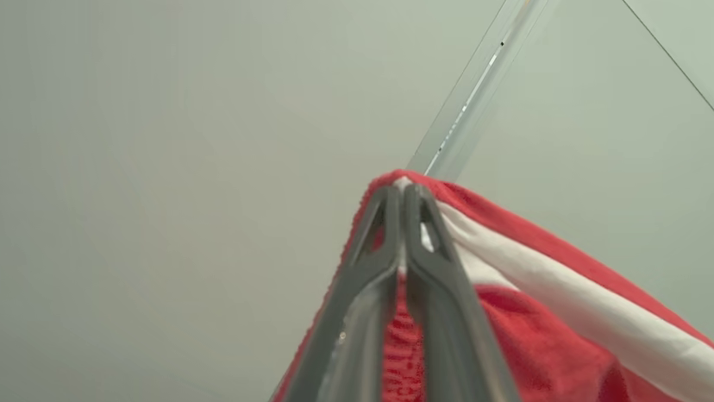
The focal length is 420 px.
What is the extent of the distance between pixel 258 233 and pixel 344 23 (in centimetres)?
25.5

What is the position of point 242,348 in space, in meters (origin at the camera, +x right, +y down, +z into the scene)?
(-0.135, 0.175, 0.522)

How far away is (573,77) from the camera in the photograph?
1.881ft

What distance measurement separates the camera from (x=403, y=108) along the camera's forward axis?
501 millimetres

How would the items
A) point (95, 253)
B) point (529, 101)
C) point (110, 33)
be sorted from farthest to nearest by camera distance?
1. point (529, 101)
2. point (95, 253)
3. point (110, 33)

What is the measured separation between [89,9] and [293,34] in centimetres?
18.7

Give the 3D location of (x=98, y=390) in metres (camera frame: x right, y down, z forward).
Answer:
(-0.278, 0.204, 0.476)

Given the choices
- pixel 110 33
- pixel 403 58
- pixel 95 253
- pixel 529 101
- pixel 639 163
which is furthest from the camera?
pixel 639 163

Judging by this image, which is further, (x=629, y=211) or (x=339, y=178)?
(x=629, y=211)

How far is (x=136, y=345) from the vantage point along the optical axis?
47.9 cm

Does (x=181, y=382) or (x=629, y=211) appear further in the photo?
(x=629, y=211)

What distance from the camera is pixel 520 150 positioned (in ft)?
1.863

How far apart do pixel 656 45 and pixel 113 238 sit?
0.797 m

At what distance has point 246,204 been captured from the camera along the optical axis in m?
0.476

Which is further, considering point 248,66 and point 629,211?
point 629,211

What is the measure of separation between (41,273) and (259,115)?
10.36 inches

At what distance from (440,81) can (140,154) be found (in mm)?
343

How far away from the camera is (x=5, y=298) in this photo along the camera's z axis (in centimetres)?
42.5

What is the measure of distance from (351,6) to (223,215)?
27.0 cm

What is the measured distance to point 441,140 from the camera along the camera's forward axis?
51.7 cm

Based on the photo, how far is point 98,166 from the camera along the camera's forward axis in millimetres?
420

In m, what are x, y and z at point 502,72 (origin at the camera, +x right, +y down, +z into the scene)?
(0.190, -0.168, 0.528)

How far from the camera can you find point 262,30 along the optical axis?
1.432 ft
